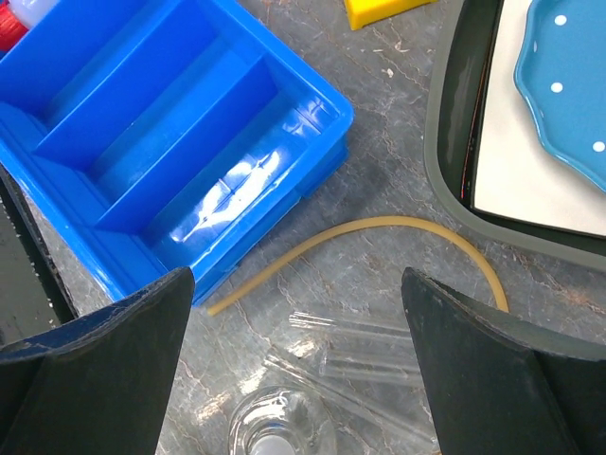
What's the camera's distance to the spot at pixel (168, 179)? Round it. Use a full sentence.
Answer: The distance from the camera to the spot at pixel (168, 179) is 30 centimetres.
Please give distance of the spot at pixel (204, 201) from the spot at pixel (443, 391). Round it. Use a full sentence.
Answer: From the spot at pixel (204, 201) to the spot at pixel (443, 391) it is 26 centimetres.
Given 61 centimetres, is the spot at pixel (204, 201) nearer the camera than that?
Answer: Yes.
